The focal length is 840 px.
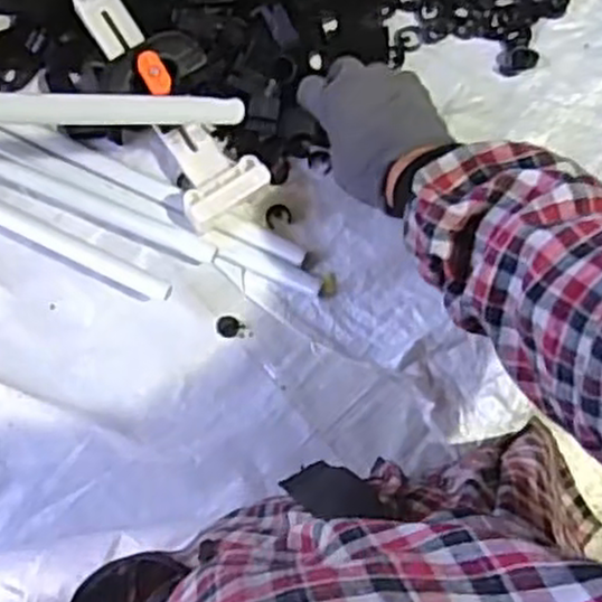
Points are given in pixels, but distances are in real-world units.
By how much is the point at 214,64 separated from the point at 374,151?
163 mm

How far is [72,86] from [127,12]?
76 millimetres

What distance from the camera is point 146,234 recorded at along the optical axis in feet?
2.076

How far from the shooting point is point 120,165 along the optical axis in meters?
0.641

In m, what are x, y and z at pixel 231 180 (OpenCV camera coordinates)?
(-0.050, -0.085, 0.595)

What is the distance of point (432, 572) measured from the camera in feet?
0.820

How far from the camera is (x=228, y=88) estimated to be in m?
0.619

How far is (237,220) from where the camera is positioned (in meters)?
0.624

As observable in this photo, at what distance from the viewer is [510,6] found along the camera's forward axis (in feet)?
2.144

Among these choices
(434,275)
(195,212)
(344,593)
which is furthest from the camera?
(195,212)

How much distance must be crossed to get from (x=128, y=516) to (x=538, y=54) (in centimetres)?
45.7

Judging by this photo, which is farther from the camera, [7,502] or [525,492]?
[7,502]

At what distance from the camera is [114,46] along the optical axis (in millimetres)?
615

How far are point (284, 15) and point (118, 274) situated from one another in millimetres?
226

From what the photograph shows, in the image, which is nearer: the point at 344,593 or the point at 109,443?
the point at 344,593

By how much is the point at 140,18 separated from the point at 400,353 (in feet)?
1.040

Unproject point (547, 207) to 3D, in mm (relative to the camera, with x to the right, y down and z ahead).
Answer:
(119, -45, 424)

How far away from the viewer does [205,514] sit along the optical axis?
0.596 meters

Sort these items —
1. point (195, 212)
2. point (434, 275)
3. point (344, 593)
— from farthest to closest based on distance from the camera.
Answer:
point (195, 212) → point (434, 275) → point (344, 593)

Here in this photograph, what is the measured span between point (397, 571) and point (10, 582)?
15.92 inches

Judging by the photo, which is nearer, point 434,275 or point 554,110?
point 434,275

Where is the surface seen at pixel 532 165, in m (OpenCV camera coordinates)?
(0.121, -0.072, 0.460)

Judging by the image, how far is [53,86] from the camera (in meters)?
0.644
